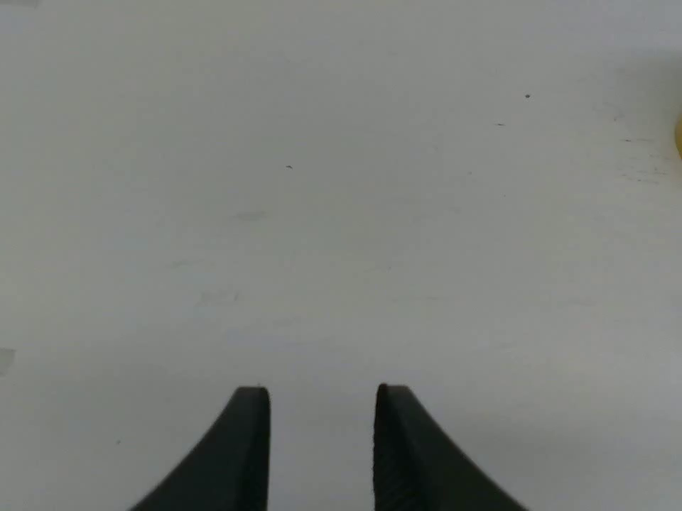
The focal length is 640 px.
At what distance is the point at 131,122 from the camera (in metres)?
0.389

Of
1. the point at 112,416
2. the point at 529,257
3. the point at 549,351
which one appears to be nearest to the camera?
the point at 112,416

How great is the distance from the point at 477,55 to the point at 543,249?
21.3cm

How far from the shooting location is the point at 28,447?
0.228 meters

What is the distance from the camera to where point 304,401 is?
254 mm

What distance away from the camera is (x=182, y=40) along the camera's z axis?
1.556 ft

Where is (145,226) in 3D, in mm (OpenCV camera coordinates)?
(-100, -15, 321)

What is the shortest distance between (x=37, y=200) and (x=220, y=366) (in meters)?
0.148

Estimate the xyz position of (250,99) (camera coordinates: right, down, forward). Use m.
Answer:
(-0.059, -0.102, 0.418)

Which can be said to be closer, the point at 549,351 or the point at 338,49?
the point at 549,351

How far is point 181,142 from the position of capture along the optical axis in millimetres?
377

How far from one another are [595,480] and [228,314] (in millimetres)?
159

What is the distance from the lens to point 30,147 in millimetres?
362

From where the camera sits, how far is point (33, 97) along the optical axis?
0.401m

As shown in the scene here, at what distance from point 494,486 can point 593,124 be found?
1.278 ft

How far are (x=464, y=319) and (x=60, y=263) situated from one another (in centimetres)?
18.9

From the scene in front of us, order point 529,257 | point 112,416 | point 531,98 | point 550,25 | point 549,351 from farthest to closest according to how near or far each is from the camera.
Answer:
point 550,25 > point 531,98 > point 529,257 > point 549,351 > point 112,416

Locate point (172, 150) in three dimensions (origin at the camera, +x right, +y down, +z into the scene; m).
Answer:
(-0.099, -0.062, 0.371)

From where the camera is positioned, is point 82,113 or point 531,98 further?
point 531,98

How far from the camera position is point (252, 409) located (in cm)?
10.2

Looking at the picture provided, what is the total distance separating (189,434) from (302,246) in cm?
11.5

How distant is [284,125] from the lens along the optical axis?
0.399m
